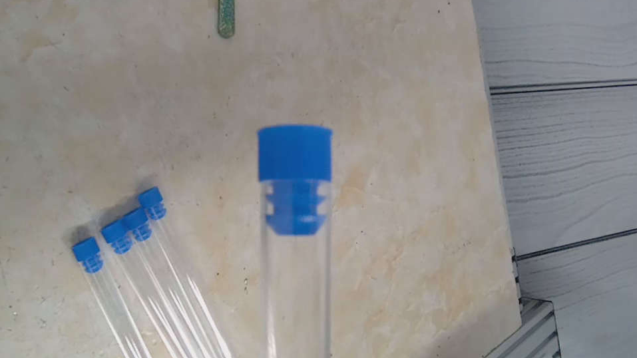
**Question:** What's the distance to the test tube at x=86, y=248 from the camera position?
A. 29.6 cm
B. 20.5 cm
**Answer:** A

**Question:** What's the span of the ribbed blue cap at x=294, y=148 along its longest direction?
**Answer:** 1.3 cm.

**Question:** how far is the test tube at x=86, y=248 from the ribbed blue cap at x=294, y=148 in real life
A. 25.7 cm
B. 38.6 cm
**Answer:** A

